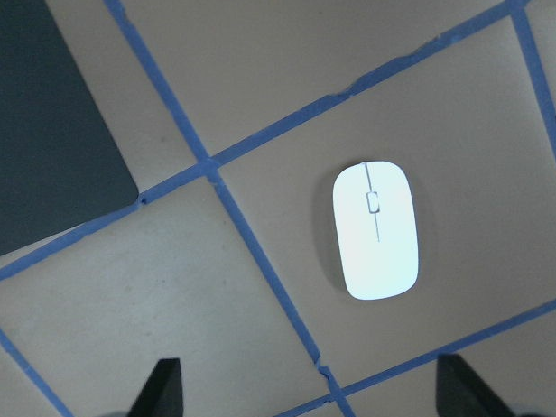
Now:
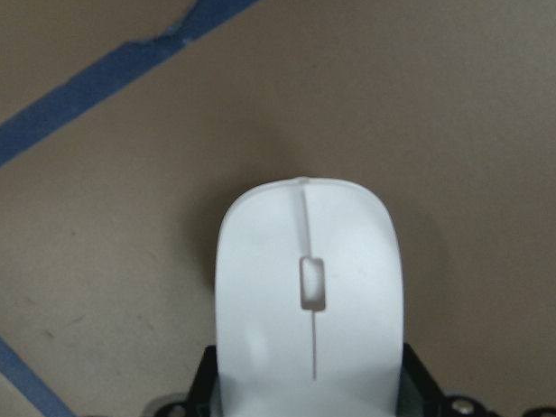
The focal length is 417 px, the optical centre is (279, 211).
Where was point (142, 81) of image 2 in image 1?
[328, 111]
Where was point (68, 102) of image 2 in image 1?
[297, 118]
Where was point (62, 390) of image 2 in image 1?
[267, 249]
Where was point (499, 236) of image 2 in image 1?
[479, 189]
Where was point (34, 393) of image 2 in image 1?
[254, 250]
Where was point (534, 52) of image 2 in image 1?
[497, 106]
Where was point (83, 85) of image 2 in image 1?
[304, 111]
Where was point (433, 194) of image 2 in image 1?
[449, 166]
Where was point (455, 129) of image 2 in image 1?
[460, 137]
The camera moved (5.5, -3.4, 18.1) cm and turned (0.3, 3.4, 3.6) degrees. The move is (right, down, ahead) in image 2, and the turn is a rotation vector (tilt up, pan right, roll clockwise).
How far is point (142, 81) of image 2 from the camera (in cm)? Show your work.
Match in image 1: (328, 111)
Lens distortion: small
Without the rotation = (328, 111) rotated by (-0.3, -3.4, -3.6) degrees = (297, 112)
Shift in x = 297 - 142 = 155 px
Pixels from centre = 297 - 279 = 18 px
Depth = (focal length * move right - pixels from centre * move ahead) / shift = (417 * 5.5 - 18 * 18.1) / 155 = (2293.5 - 325.8) / 155 = 1967.7 / 155 = 12.7 cm
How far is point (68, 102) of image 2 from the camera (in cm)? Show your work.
Match in image 1: (297, 118)
Lens distortion: small
Without the rotation = (297, 118) rotated by (-0.3, -3.4, -3.6) degrees = (266, 120)
Shift in x = 266 - 68 = 198 px
Pixels from centre = 266 - 279 = -13 px
Depth = (focal length * move right - pixels from centre * move ahead) / shift = (417 * 5.5 - (-13) * 18.1) / 198 = (2293.5 - (-235.3)) / 198 = 2528.8 / 198 = 12.8 cm
